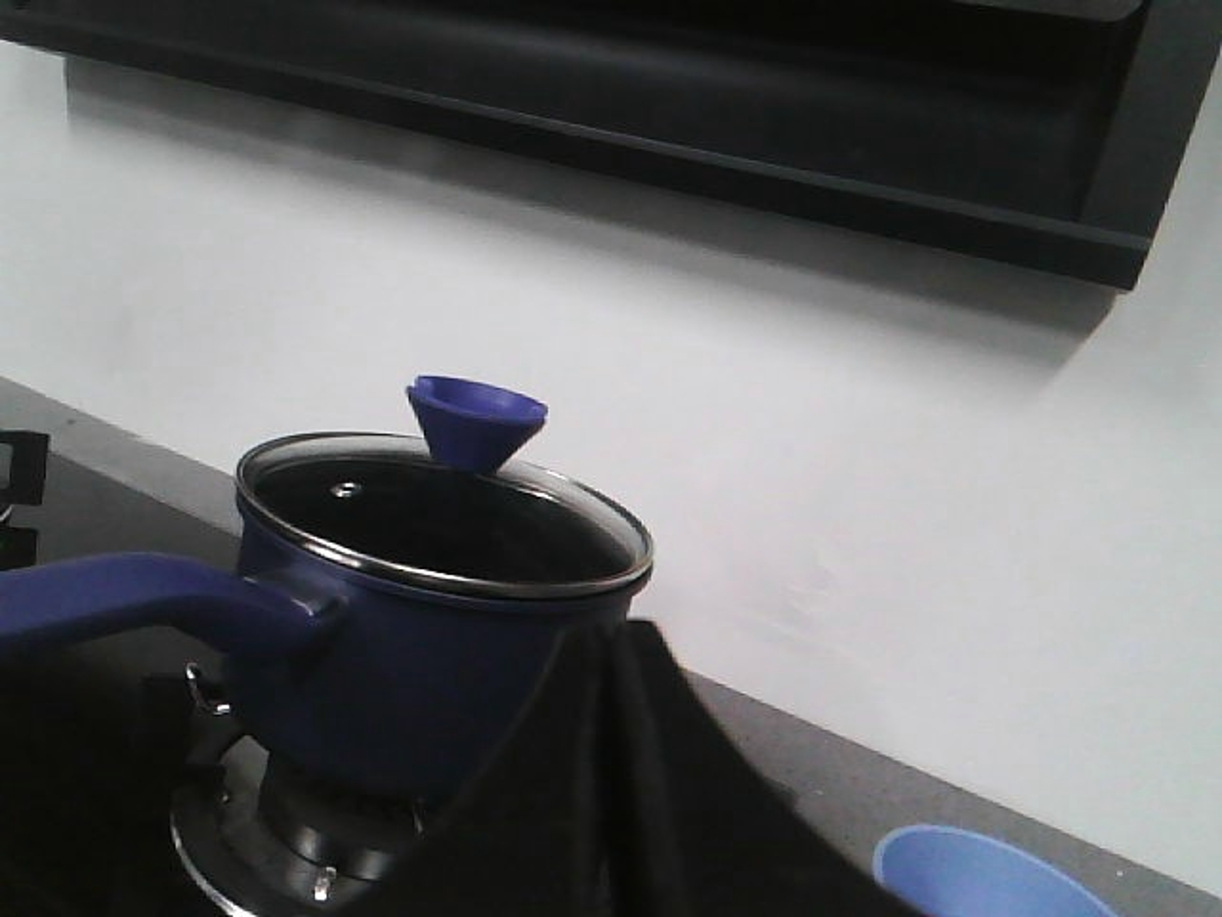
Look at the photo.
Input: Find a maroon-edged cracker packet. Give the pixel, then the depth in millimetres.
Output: Not in view
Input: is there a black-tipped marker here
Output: No
Input: The blue cone-shaped knob width in millimetres?
Output: 50 millimeters
